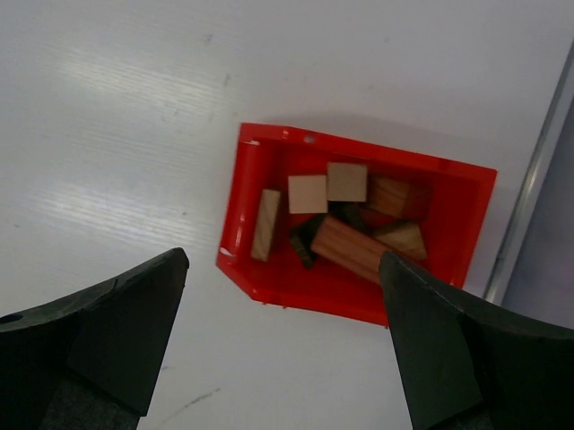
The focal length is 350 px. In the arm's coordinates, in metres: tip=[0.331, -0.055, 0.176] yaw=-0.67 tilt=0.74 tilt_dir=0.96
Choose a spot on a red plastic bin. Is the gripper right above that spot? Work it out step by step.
Red plastic bin: at (273, 152)
Where the gripper would land: (297, 214)
Gap right in the picture: about -0.021 m
Gap up in the picture: about 0.049 m
Picture right, in the arm's axes = (cos(yaw), sin(yaw)) = (cos(-0.67), sin(-0.67)) = (0.784, -0.621)
Picture up, in the arm's axes = (-sin(yaw), cos(yaw)) = (0.621, 0.784)
Move = gap right * picture right + gap up * picture up = -0.021 * (0.784, -0.621) + 0.049 * (0.621, 0.784) = (0.014, 0.051) m
Target = tip + move = (0.331, -0.055) + (0.014, 0.051) = (0.345, -0.004) m
Distance to move = sqrt(0.014^2 + 0.051^2) = 0.053 m
Lined up (within 0.02 m)? 0.053 >= 0.02, so no
